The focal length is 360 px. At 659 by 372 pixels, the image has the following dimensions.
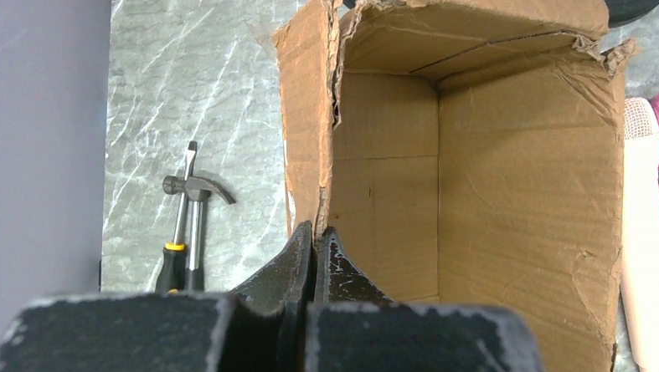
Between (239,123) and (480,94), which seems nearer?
(480,94)

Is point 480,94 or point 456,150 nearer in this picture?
point 480,94

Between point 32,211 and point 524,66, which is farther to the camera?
point 32,211

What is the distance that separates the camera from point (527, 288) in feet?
0.736

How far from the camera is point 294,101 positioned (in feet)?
0.511

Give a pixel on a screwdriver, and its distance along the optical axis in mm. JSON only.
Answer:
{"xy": [174, 254], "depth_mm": 339}

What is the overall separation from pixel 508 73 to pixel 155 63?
0.315 m

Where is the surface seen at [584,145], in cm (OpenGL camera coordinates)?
(13.6, 2.2, -18.8)

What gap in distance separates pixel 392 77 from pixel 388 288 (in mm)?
162

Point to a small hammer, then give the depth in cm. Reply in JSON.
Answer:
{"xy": [195, 225], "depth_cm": 34.2}

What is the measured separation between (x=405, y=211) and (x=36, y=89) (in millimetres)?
336

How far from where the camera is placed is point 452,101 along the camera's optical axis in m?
0.270

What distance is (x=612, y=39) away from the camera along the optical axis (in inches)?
11.76

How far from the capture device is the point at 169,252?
339 millimetres

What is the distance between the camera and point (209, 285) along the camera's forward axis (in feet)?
1.154

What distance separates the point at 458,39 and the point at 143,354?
0.189 metres

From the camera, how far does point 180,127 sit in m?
0.352

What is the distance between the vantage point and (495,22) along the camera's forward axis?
15.2 cm

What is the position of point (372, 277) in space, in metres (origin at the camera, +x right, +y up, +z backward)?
(0.033, -0.071, -0.278)
